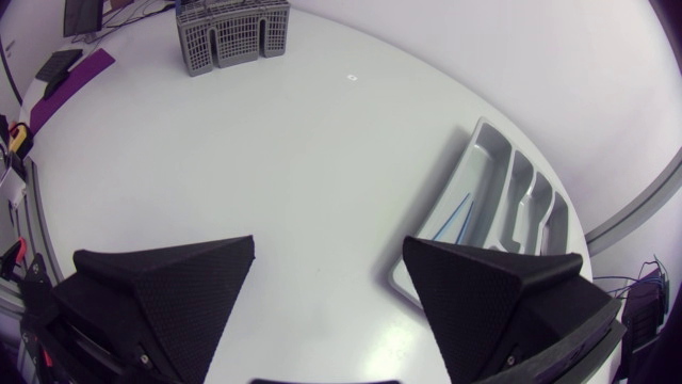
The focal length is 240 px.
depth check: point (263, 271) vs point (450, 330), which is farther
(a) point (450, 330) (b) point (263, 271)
(b) point (263, 271)

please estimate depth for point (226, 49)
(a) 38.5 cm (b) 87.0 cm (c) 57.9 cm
(a) 38.5 cm

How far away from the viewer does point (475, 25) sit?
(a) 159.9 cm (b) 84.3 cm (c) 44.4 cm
(c) 44.4 cm

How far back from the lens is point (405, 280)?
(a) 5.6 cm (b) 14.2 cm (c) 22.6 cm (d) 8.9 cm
(c) 22.6 cm

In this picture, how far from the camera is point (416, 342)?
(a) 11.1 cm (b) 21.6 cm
(b) 21.6 cm

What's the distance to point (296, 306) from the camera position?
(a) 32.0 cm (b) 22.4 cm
(b) 22.4 cm

